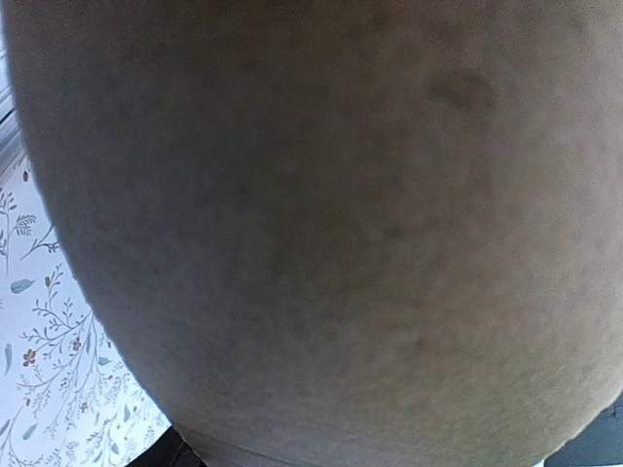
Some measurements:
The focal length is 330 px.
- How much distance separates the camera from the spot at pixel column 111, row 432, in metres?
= 0.351
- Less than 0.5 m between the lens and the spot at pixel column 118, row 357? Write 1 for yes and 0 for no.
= 1
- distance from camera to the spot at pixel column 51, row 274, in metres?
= 0.251
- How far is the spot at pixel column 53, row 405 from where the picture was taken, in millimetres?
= 245
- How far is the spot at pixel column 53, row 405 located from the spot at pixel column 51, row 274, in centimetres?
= 14.6
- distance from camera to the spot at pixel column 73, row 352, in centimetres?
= 28.6
